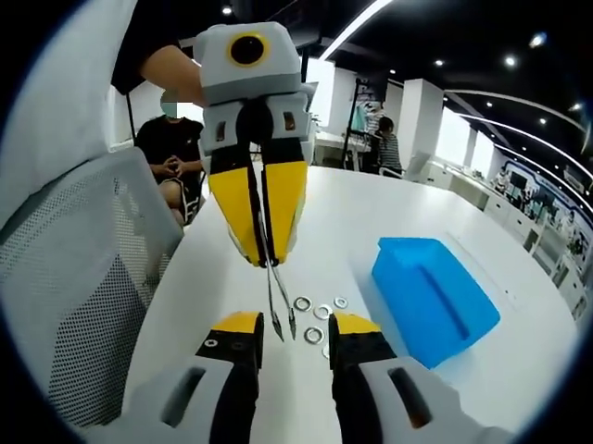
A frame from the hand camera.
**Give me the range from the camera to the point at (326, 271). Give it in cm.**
Close to 24.5 cm.

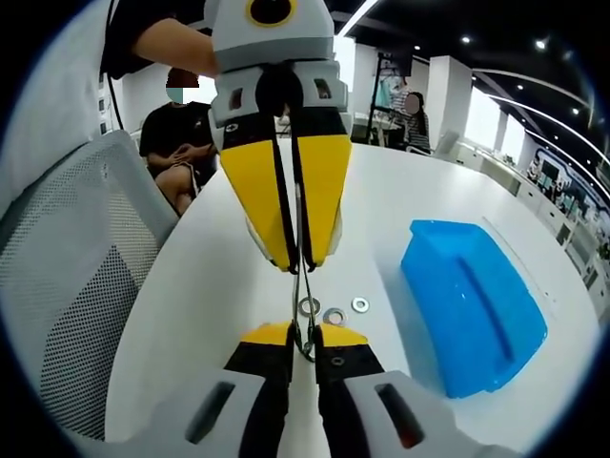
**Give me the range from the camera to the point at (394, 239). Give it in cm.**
Close to 23.5 cm.

